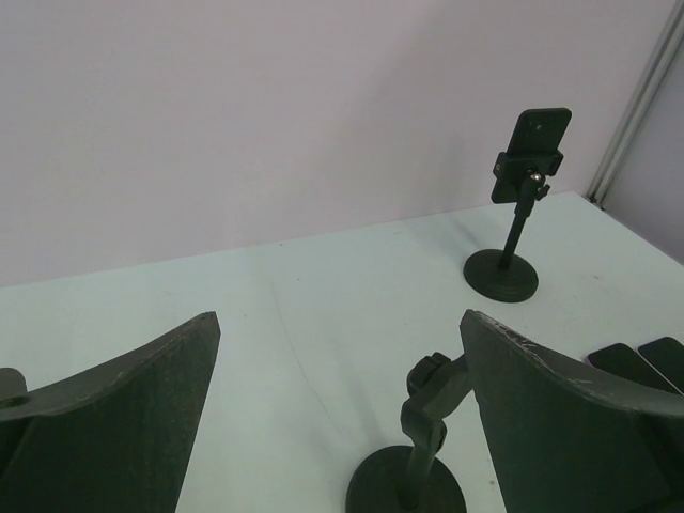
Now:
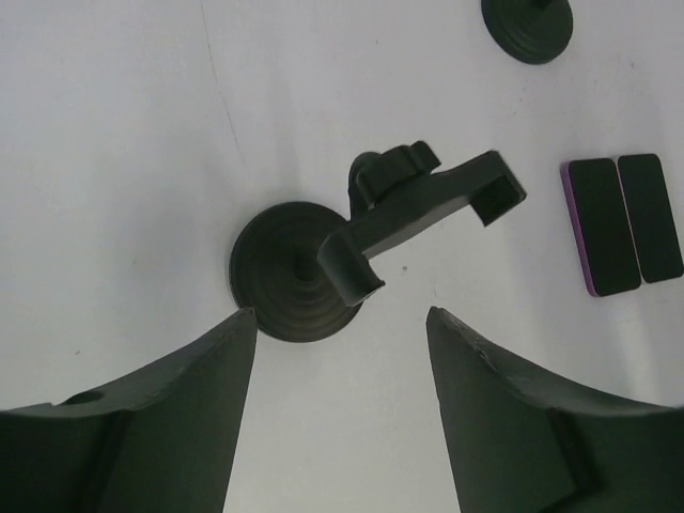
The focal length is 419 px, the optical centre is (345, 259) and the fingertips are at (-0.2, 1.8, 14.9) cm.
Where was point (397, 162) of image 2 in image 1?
[425, 365]
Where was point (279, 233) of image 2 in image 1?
[378, 474]
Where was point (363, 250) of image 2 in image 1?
[423, 408]
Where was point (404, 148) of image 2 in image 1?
[427, 357]
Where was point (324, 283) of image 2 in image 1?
[427, 507]
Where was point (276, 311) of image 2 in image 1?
out of view
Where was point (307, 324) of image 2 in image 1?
out of view
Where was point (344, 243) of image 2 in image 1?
[410, 406]
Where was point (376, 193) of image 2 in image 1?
[420, 384]
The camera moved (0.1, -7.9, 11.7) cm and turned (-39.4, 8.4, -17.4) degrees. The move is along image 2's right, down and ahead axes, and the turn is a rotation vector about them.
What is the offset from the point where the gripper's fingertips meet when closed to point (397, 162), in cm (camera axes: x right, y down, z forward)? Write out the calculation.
In image 1: (425, 365)
Lens distortion: small
Corrected for the turn = (425, 365) rotated by (39.4, -8.4, 17.4) degrees = (374, 78)
Disparity in y = 78 − 162 = -84 px
Pixels from centre = 78 − 259 = -181 px
Depth = (focal length × move down − pixels from centre × move ahead) ÷ disparity = (419 × (-7.9) − (-181) × 11.7) ÷ (-84) = (-3310.1 − (-2117.7)) ÷ (-84) = -1192.4 ÷ (-84) = 14.2 cm
Right of the camera = (x − centre x) × depth ÷ focal length = (397 − 345) × 14.2 ÷ 419 = 1.8 cm
Down from the camera = (y − centre y) × depth ÷ focal length = (162 − 259) × 14.2 ÷ 419 = -3.3 cm
From the fingertips = (right, down, depth) − fingertips = (1.8, -3.3, 14.2) − (-0.2, 1.8, 14.9) = (2.0, -5.1, -0.7) cm
Between the fingers? no
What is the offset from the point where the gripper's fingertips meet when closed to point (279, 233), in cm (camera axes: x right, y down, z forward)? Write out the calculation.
In image 1: (378, 474)
Lens distortion: small
Corrected for the turn = (378, 474) rotated by (39.4, -8.4, 17.4) degrees = (297, 163)
Disparity in y = 163 − 233 = -70 px
Pixels from centre = 163 − 259 = -96 px
Depth = (focal length × move down − pixels from centre × move ahead) ÷ disparity = (419 × (-7.9) − (-96) × 11.7) ÷ (-70) = (-3310.1 − (-1123.2)) ÷ (-70) = -2186.9 ÷ (-70) = 31.2 cm
Right of the camera = (x − centre x) × depth ÷ focal length = (279 − 345) × 31.2 ÷ 419 = -4.9 cm
Down from the camera = (y − centre y) × depth ÷ focal length = (233 − 259) × 31.2 ÷ 419 = -1.9 cm
From the fingertips = (right, down, depth) − fingertips = (-4.9, -1.9, 31.2) − (-0.2, 1.8, 14.9) = (-4.7, -3.7, 16.3) cm
Between the fingers? no
